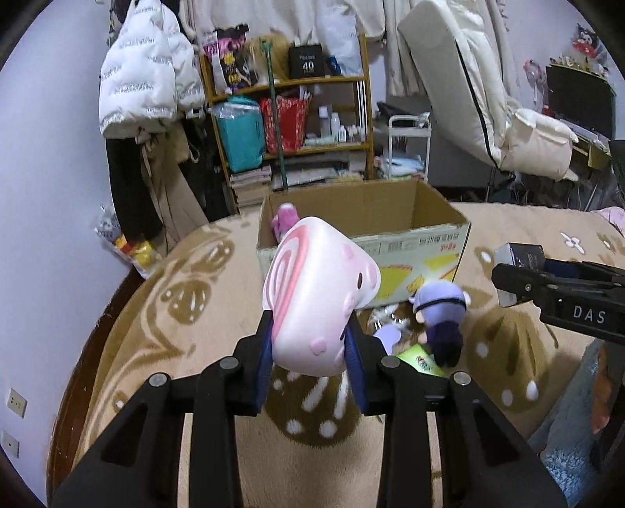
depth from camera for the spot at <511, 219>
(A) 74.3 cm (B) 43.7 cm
B
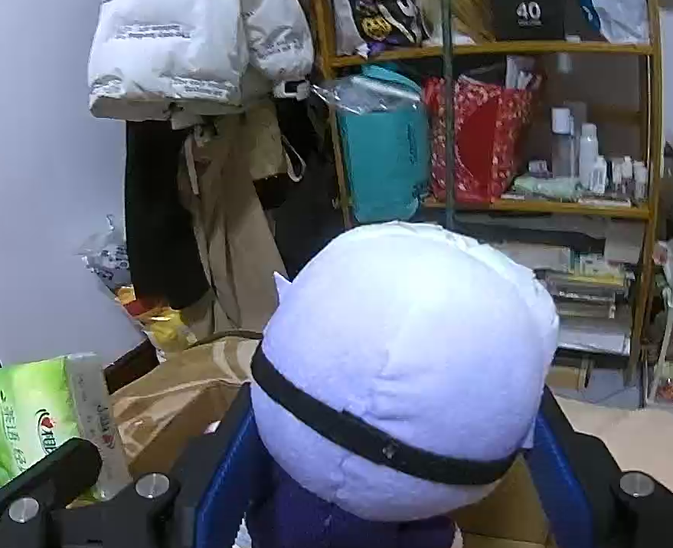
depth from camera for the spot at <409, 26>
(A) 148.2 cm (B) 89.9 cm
B
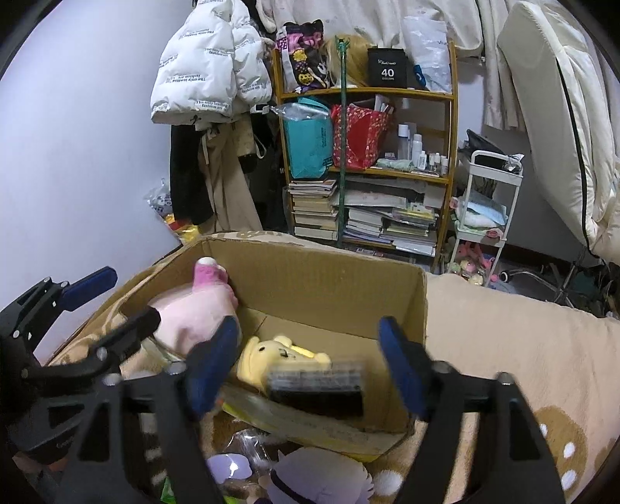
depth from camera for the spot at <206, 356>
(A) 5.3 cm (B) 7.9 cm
B
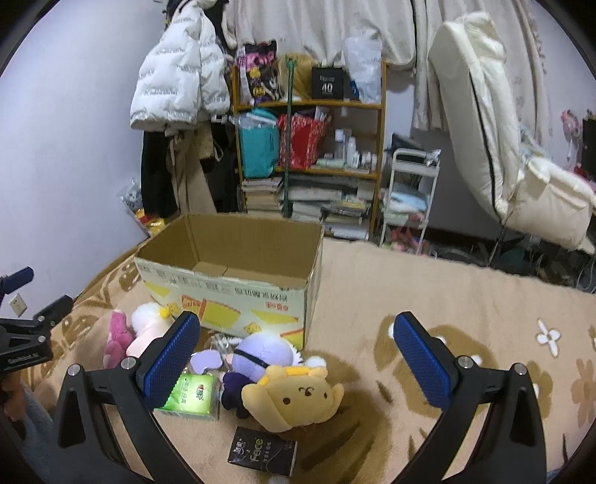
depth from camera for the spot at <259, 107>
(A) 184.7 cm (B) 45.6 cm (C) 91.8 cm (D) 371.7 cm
C
